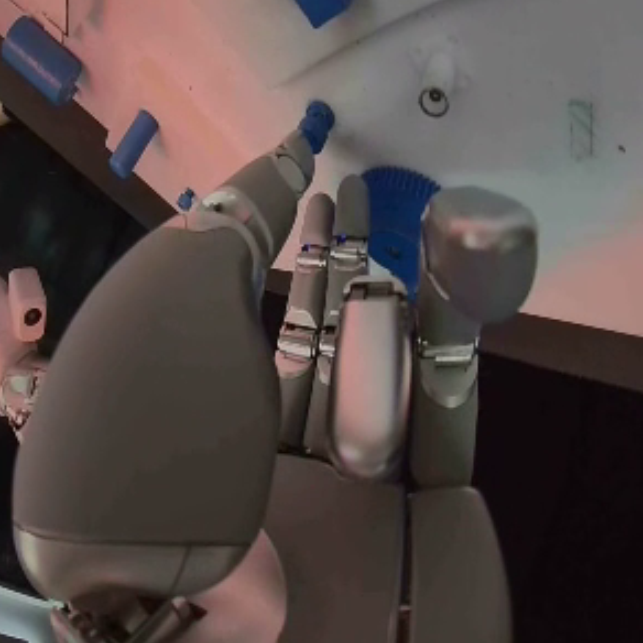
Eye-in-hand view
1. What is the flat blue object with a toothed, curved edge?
A blue gear
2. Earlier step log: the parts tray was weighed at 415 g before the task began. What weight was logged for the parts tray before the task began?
The parts tray was logged at 415 g.
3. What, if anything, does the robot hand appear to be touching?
The tip of its thumb appears to be touching a small blue part.
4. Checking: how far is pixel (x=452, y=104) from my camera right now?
91 millimetres
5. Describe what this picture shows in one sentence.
A grey robotic hand with jointed fingers reaches over a pale table with several blue parts on it.
